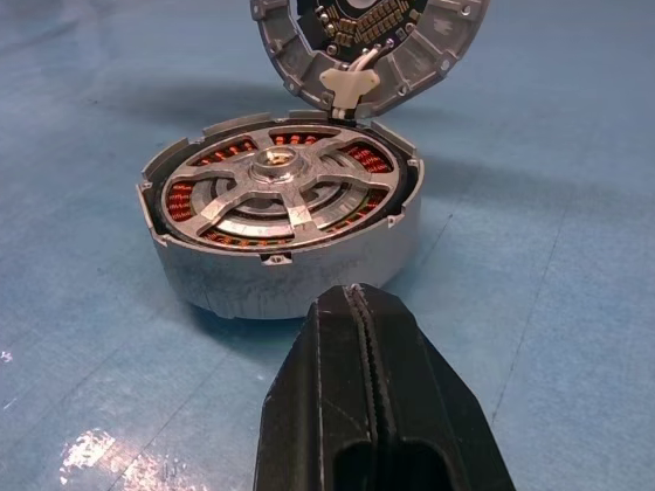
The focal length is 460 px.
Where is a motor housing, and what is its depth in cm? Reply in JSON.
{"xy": [278, 279], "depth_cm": 13.5}
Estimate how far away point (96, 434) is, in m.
0.13
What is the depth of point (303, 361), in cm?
7.4
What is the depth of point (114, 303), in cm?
17.0
